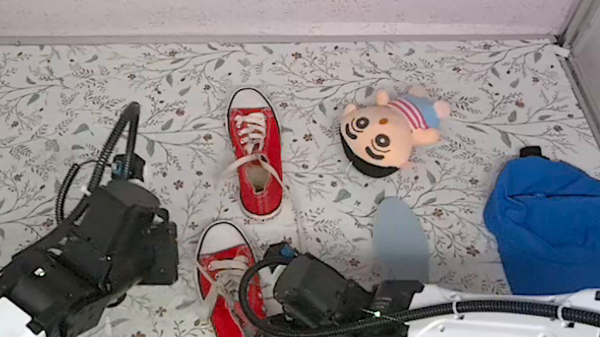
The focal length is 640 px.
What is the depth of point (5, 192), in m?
1.027
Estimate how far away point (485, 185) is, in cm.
102.7
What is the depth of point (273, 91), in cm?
116.6
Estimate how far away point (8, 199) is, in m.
1.014
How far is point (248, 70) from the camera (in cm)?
119.5
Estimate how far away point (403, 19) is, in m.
1.267
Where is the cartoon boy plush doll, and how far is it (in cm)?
(379, 136), 99.2 cm
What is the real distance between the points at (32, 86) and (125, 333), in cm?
50.7
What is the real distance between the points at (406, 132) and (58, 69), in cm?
64.3
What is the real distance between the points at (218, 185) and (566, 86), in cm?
67.2
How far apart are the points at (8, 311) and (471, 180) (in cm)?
76.7
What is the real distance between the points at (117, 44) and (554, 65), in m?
0.837
